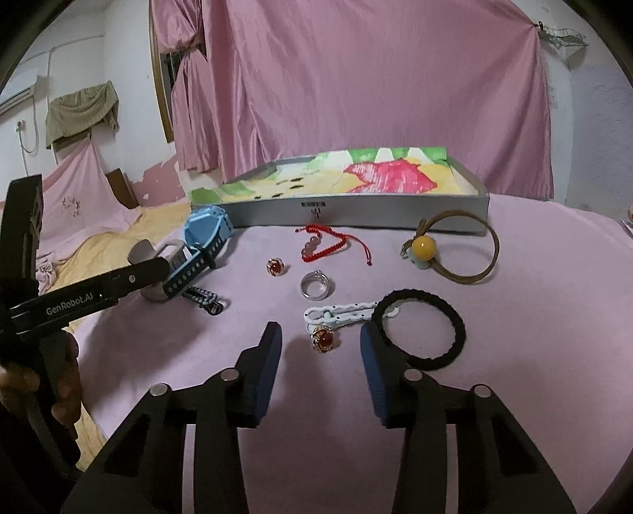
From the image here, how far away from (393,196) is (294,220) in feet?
0.335

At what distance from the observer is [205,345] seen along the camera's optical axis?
5.52 inches

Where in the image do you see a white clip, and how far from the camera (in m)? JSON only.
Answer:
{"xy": [344, 312], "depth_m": 0.146}

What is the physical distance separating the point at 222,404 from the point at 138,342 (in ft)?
0.466

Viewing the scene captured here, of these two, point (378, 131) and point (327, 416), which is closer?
point (327, 416)

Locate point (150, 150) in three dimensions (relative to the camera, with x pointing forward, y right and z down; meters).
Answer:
(1.516, -1.414, -0.977)

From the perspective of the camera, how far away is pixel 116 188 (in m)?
1.681

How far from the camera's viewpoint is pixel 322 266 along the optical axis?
0.192 metres

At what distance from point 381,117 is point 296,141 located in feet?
1.218

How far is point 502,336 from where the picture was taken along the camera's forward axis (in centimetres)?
10.9

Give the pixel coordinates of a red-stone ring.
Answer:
(323, 339)

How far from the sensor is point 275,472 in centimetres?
7.6

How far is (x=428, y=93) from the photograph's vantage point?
717 millimetres

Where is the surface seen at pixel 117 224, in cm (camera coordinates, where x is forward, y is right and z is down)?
(153.9, -173.0, -36.1)

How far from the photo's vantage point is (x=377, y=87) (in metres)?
0.769

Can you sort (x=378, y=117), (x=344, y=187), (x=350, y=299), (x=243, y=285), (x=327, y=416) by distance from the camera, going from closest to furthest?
(x=327, y=416) < (x=350, y=299) < (x=243, y=285) < (x=344, y=187) < (x=378, y=117)

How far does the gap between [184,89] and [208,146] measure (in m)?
0.489

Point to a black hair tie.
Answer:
(427, 328)

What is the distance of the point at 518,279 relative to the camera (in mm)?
140

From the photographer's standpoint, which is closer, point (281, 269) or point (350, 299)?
point (350, 299)
